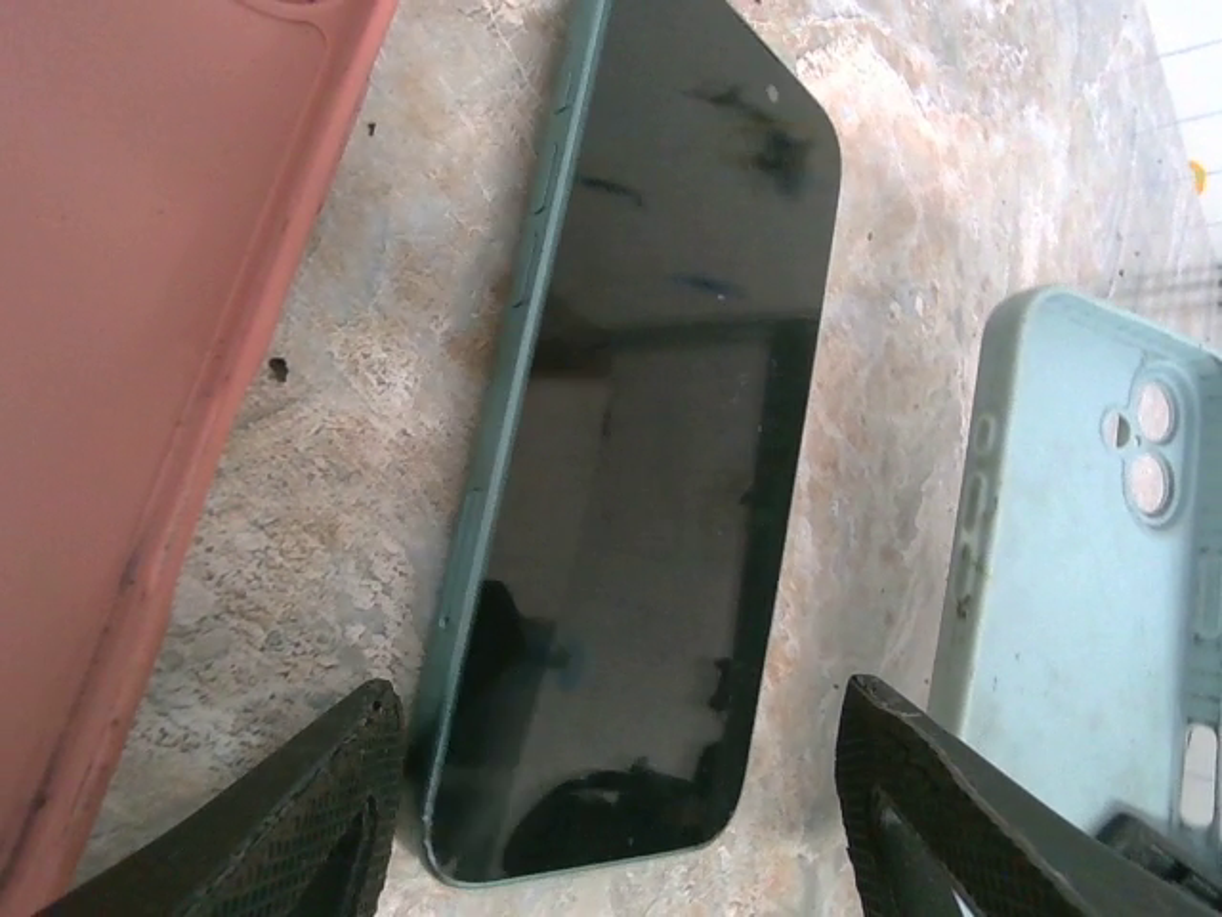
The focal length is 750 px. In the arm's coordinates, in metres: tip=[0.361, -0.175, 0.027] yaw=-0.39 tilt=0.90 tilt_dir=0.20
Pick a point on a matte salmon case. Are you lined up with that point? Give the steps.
Matte salmon case: at (134, 325)
Spot straight below the gripper: (541, 693)
Error right in the picture ≈ -0.048 m
Error up in the picture ≈ 0.047 m
Picture right, in the arm's axes = (cos(yaw), sin(yaw)) = (cos(-0.39), sin(-0.39)) = (0.925, -0.380)
Picture up, in the arm's axes = (-sin(yaw), cos(yaw)) = (0.380, 0.925)
Move = error right · picture right + error up · picture up = -0.048 · (0.925, -0.380) + 0.047 · (0.380, 0.925) = (-0.027, 0.062) m
New position = tip + move = (0.361, -0.175) + (-0.027, 0.062) = (0.334, -0.113) m
Length of the move = √((-0.027)² + 0.062²) = 0.068 m
Lined up (within 0.02 m)? 0.068 ≥ 0.02, so no
